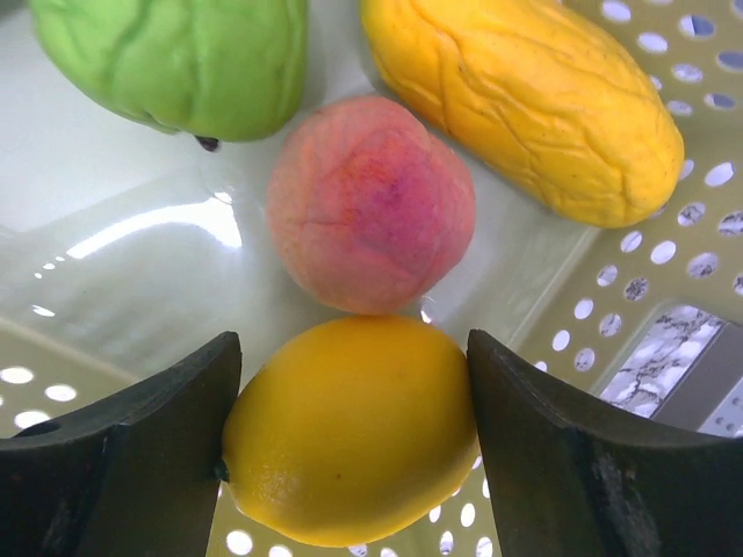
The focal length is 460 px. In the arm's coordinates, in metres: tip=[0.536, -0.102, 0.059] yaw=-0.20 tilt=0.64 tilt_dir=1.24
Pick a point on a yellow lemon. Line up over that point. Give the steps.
Yellow lemon: pixel (350, 438)
Where the gripper would land: (355, 341)
Offset right in the image ≈ -0.005 m
Offset up in the image ≈ -0.007 m
Image right, in the arm's axes = (cos(yaw), sin(yaw)) = (cos(-0.20), sin(-0.20)) = (0.980, -0.199)
Image up, in the arm's axes = (-sin(yaw), cos(yaw)) = (0.199, 0.980)
Move = offset right * image right + offset up * image up = -0.005 * (0.980, -0.199) + (-0.007) * (0.199, 0.980) = (-0.006, -0.006) m
Target = tip + move = (0.536, -0.102) + (-0.006, -0.006) = (0.530, -0.108) m
Distance to move = sqrt((-0.006)^2 + (-0.006)^2) = 0.008 m
Lined up already (within 0.02 m)? 0.008 < 0.02, so yes
